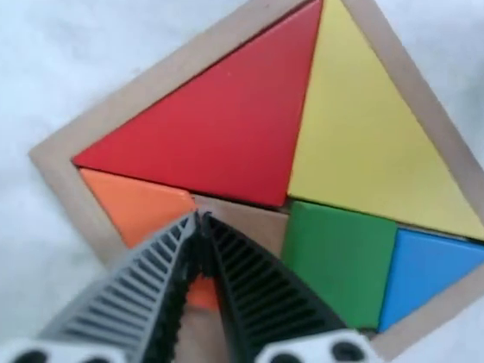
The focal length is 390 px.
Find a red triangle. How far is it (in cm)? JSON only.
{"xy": [219, 138], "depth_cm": 12.3}
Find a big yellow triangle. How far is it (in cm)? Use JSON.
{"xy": [367, 158], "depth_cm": 12.4}
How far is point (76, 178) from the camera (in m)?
0.124
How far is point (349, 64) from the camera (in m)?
0.123
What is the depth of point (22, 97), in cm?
12.8
